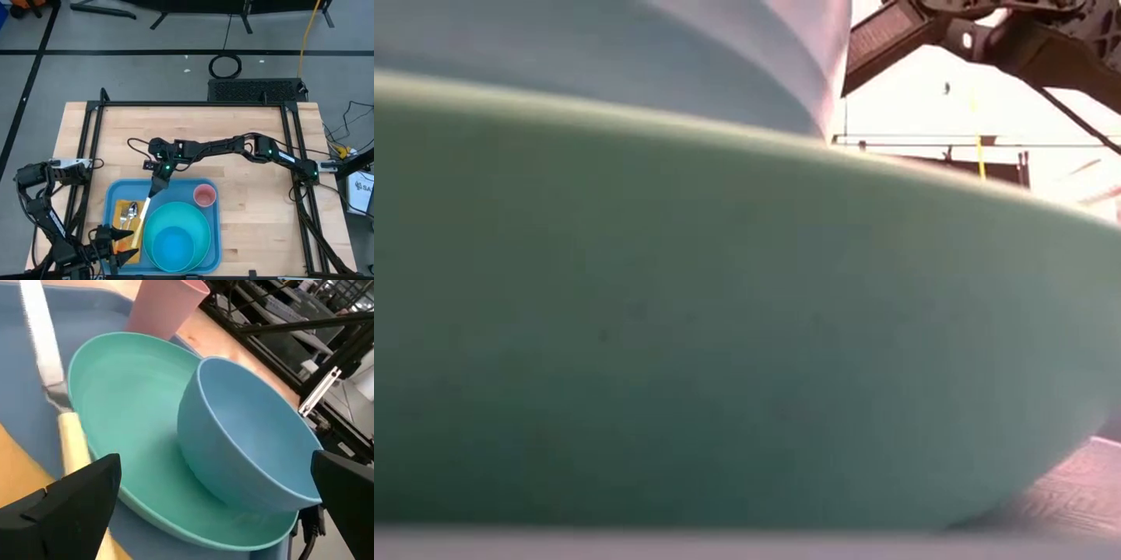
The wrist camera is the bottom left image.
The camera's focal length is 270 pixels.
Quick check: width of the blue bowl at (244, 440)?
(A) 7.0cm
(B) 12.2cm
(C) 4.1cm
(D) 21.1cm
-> (B) 12.2cm
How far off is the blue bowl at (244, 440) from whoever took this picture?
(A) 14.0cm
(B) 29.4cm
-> (B) 29.4cm
